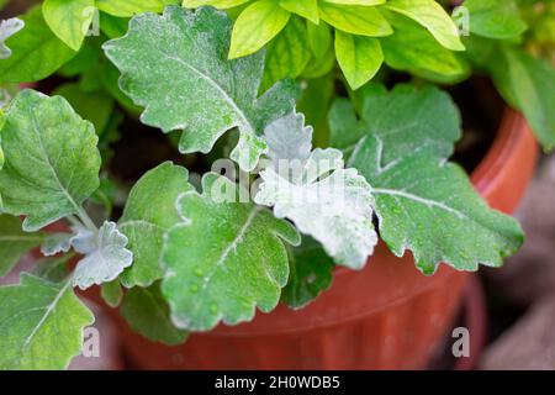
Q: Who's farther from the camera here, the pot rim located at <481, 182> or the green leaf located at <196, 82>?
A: pot rim
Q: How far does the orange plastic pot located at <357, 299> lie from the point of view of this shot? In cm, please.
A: 58.6
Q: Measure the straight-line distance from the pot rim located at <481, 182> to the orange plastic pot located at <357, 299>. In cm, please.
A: 8.2
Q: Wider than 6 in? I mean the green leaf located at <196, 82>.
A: no
